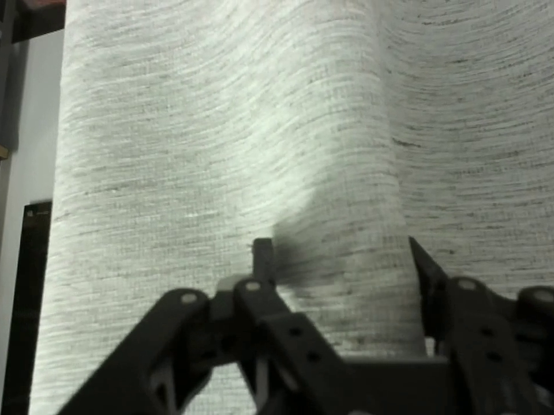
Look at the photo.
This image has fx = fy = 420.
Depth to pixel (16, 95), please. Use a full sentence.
Along the camera's viewing axis, pixel (16, 95) is 80.4 in out.
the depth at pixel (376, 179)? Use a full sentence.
Pixel (376, 179) lies at roughly 5.8 in from the camera.
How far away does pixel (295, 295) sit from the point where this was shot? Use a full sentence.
Pixel (295, 295) has a depth from the camera of 5.8 in.
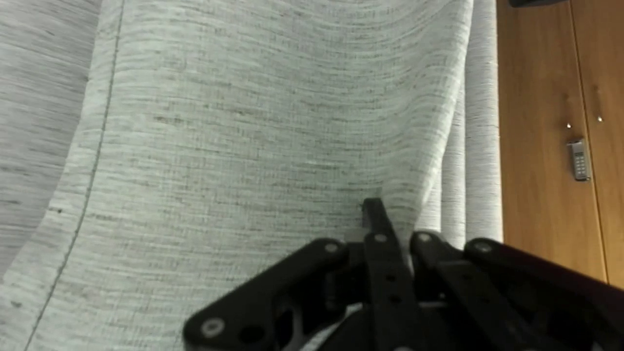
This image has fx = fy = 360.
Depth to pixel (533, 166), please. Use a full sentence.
Along the camera's viewing axis, pixel (533, 166) is 49.2 in out.
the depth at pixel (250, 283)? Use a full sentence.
Pixel (250, 283) lies at roughly 4.0 in from the camera.
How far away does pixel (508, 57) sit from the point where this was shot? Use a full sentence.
Pixel (508, 57) has a depth from the camera of 53.1 in.
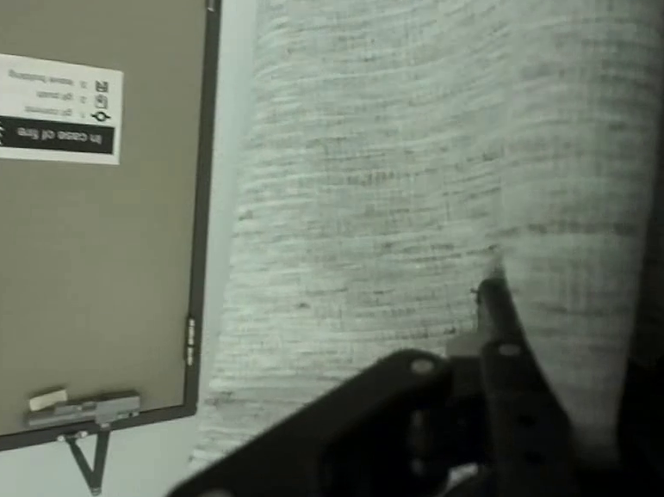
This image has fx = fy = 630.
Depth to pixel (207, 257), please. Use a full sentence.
Along the camera's viewing axis, pixel (207, 257) is 62.3 in out.
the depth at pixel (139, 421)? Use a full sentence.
Pixel (139, 421) lies at roughly 61.1 in from the camera.
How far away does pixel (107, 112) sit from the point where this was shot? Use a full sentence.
Pixel (107, 112) has a depth from the camera of 56.6 in.
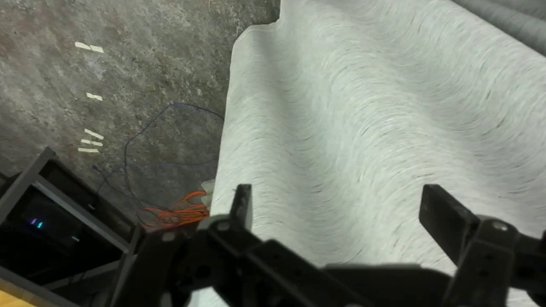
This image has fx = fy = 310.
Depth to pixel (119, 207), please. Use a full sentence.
Along the camera's viewing axis, pixel (119, 207) is 91.9 in out.
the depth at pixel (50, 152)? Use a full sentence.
Pixel (50, 152) lies at roughly 76.3 in from the camera.
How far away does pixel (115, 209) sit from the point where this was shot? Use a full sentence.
Pixel (115, 209) has a depth from the camera of 92.7 in.
